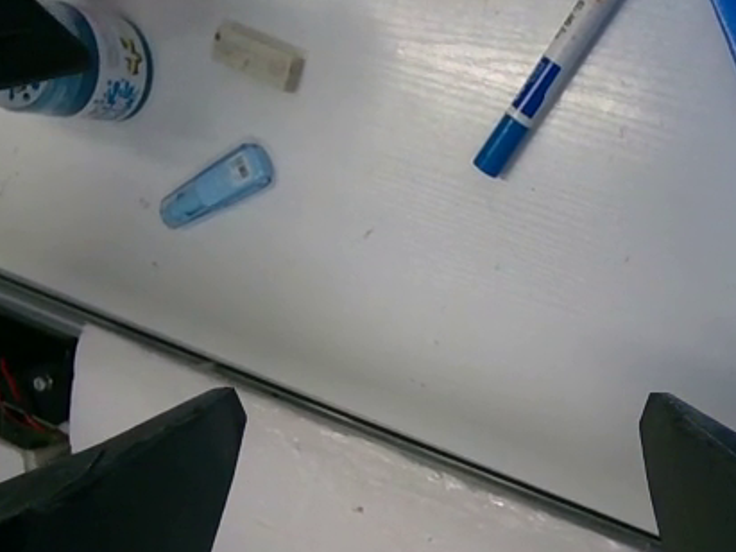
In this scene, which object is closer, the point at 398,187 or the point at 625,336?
the point at 625,336

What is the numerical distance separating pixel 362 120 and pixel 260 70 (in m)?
0.066

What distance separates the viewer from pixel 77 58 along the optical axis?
0.394m

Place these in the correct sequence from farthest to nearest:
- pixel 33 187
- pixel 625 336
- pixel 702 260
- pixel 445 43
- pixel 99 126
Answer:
pixel 33 187 → pixel 99 126 → pixel 445 43 → pixel 625 336 → pixel 702 260

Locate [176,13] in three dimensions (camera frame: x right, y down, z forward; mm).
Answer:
(-113, -156, 448)

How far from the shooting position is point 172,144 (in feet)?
1.520

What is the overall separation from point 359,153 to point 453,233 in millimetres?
72

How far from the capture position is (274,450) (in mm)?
454

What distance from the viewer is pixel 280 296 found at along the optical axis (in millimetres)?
442

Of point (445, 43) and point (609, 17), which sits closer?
point (609, 17)

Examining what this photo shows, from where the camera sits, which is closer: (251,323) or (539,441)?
(539,441)

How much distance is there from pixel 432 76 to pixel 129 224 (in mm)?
233

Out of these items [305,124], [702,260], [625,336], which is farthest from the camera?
[305,124]

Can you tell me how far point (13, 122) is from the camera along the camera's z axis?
1.731 feet

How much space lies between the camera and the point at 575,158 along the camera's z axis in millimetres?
345

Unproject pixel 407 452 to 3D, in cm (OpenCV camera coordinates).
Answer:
(2.3, 10.5, 41.2)

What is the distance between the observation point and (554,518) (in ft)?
1.216

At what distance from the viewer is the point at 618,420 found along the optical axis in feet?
1.152

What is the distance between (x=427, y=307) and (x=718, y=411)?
164 mm

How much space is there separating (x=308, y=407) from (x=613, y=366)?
0.192m

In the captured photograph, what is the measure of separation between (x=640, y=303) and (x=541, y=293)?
0.051 meters

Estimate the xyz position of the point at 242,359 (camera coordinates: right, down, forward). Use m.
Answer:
(-0.079, 0.054, 0.462)

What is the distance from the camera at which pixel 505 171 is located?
0.363 meters
